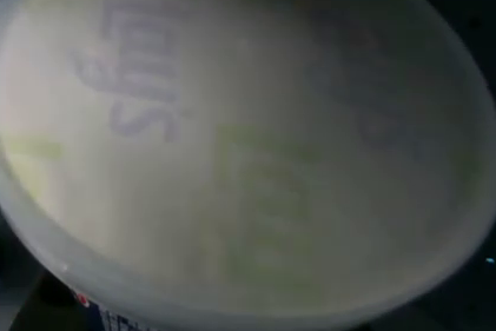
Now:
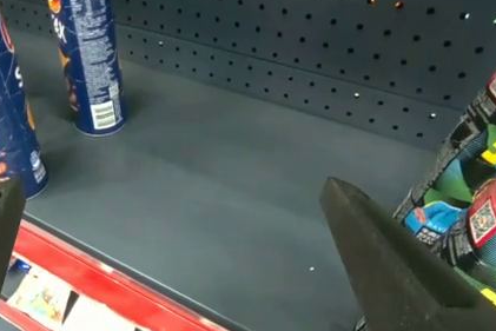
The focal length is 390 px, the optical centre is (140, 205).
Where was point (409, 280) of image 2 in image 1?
on the gripper
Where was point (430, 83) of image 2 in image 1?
out of view
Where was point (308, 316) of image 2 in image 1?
out of view
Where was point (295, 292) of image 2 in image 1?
out of view
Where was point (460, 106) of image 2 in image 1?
out of view
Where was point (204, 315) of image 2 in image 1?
out of view
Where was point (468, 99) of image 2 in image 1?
out of view
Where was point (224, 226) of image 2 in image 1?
out of view
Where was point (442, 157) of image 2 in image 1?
out of view
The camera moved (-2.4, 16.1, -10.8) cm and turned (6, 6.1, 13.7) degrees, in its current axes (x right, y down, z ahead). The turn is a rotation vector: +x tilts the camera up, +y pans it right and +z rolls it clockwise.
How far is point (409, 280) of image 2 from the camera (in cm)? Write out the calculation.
Match in image 1: it moves with the camera, so can't triangulate
Depth ≈ 8.3 cm
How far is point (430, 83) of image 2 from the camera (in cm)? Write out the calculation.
Match in image 1: out of view, so can't triangulate
Depth ≈ 37.7 cm
